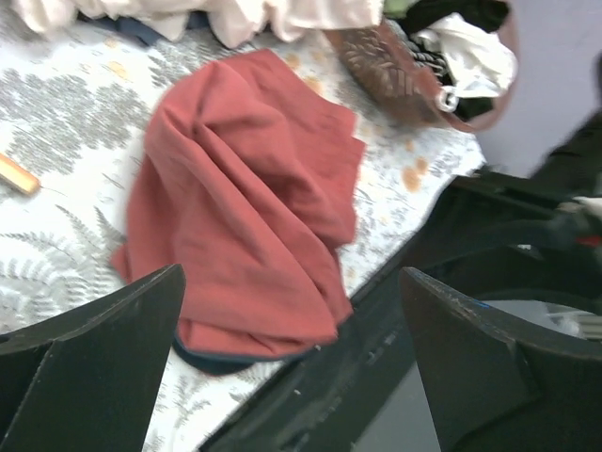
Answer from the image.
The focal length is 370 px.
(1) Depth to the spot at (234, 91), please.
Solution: 9.9 inches
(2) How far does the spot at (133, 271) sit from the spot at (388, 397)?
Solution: 13.3 inches
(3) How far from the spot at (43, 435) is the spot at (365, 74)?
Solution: 20.1 inches
